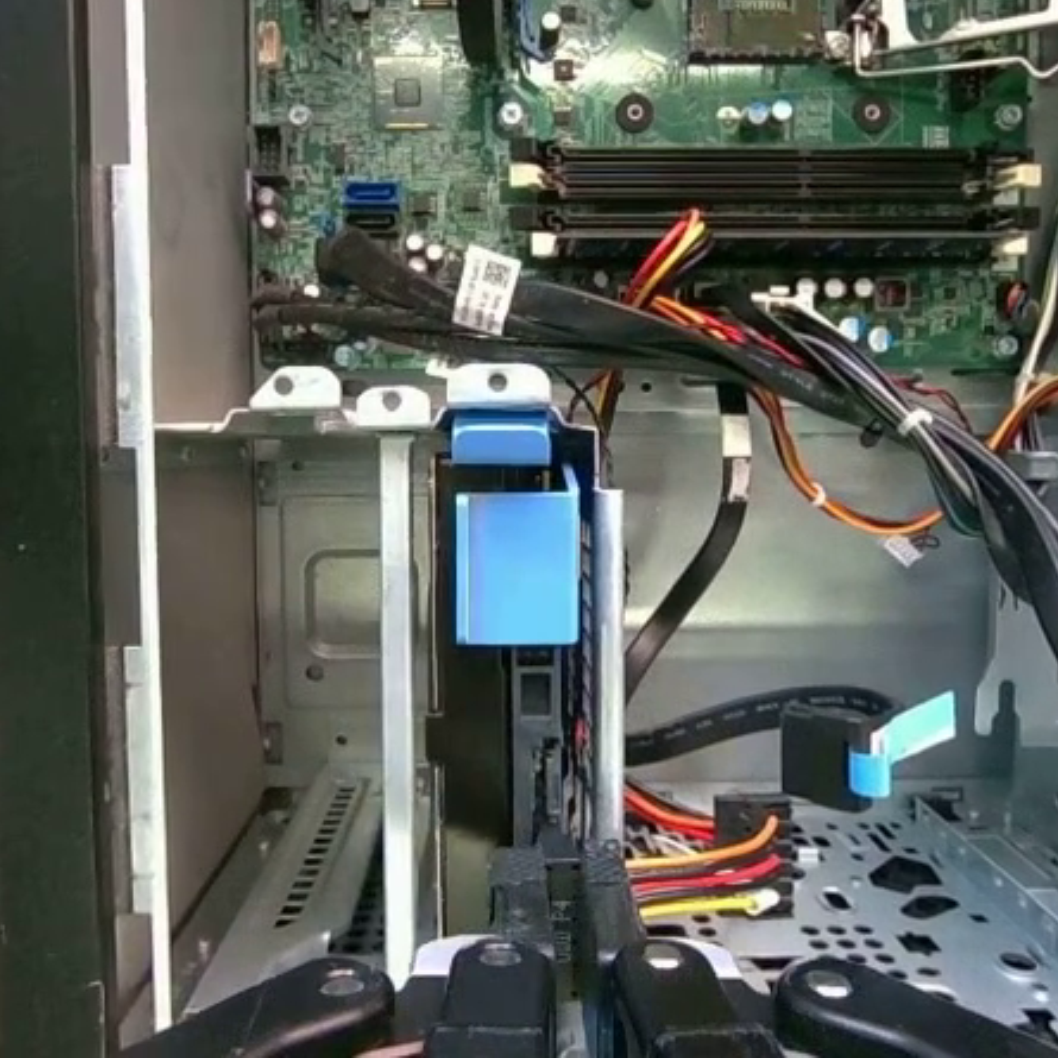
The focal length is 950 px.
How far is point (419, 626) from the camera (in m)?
0.167
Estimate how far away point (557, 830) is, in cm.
16.6
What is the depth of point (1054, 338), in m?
0.289
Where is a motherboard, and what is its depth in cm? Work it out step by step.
Position in the image: (529, 89)
Opposite edges: (253, 143), (1025, 143)
Size in pixels = 1025 - 253 = 772 px
True size ≈ 24.1 cm
Depth = focal length * true size / size in pixels = 950 * 24.1 / 772 = 29.7 cm
